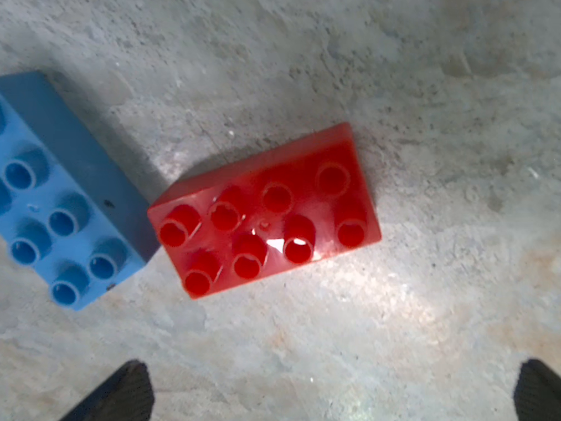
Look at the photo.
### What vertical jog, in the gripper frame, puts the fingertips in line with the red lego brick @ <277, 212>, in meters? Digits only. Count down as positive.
-0.028

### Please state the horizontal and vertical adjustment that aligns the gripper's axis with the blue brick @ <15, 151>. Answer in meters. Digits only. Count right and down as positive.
-0.092, -0.042

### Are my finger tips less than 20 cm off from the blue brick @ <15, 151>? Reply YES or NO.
YES

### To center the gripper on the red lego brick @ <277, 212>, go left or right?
left

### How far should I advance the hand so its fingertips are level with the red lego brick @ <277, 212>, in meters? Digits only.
0.027

